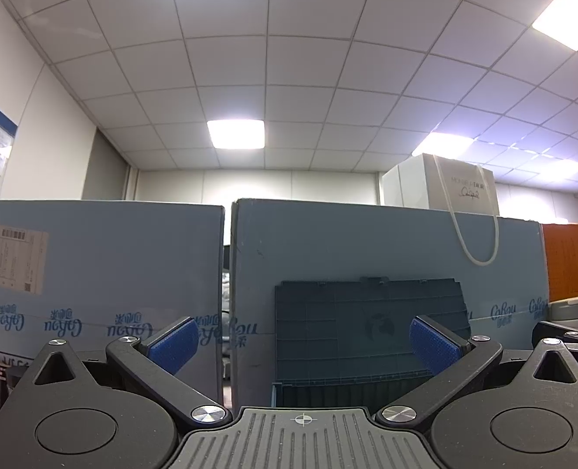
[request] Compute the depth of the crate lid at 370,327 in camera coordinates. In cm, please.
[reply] ~30.2 centimeters
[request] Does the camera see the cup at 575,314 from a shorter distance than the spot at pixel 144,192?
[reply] yes
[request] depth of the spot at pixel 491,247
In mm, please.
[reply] ~379 millimeters
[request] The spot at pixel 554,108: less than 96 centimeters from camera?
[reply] no
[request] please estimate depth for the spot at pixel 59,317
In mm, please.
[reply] ~296 millimeters
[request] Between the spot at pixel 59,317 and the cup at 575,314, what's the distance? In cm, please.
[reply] ~66.4 centimeters
